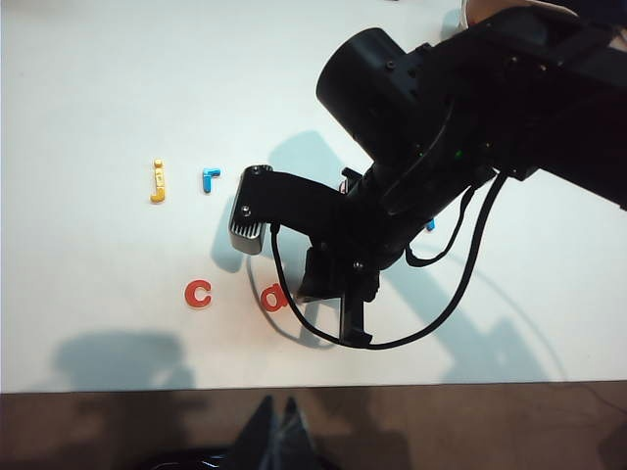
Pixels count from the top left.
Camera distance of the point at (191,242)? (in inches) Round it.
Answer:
About 16 in from the camera.
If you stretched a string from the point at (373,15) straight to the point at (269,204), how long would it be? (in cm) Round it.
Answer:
About 36 cm, straight-line.
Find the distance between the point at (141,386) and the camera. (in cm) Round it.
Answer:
The depth is 37 cm.
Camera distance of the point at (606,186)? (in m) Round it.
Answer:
Estimated at 0.19 m.
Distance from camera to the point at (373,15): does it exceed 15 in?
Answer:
yes
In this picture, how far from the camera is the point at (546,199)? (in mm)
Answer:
Roughly 535 mm.
